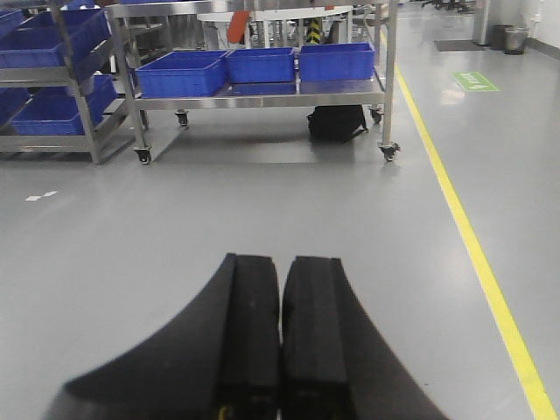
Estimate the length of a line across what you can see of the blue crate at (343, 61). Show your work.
Actual size ≈ 42.8 cm
Edges: (300, 63), (374, 60)
Apparent size = sqrt((374 - 300)^2 + (63 - 60)^2) = 74 px
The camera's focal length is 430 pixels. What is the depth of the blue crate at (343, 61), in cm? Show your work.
Depth = focal length * actual size / apparent size = 430 * 42.8 / 74 = 248.7 cm
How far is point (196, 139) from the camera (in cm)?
287.9
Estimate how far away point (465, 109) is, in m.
3.072
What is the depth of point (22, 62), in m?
2.391
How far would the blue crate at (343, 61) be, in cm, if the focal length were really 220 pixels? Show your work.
Depth = focal length * actual size / apparent size = 220 * 42.8 / 74 = 127.2 cm
